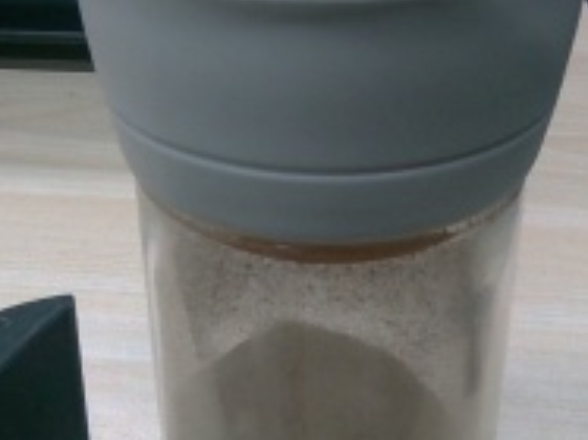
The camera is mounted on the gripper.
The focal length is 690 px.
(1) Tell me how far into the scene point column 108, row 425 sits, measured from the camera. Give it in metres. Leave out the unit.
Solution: 0.141
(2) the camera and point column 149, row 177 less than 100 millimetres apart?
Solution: Yep
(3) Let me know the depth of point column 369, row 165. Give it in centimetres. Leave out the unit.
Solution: 6.2
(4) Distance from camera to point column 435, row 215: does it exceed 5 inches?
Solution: Nope
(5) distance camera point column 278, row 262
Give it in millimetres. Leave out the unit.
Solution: 72
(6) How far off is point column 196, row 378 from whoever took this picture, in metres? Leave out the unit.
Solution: 0.086
